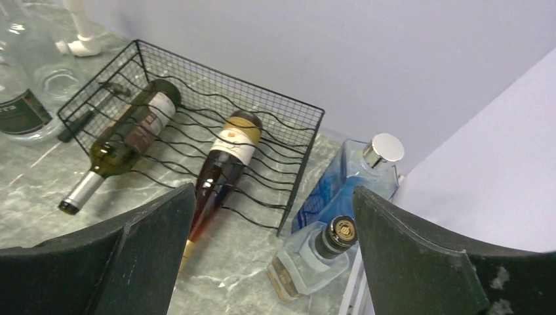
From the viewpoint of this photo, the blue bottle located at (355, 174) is 11.6 inches away.
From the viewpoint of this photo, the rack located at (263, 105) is 26.7 inches away.
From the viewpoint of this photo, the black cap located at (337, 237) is 9.9 inches away.
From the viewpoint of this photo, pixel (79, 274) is 2.6 inches away.
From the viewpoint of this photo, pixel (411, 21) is 16.8 inches away.
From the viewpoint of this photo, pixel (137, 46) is 21.9 inches away.
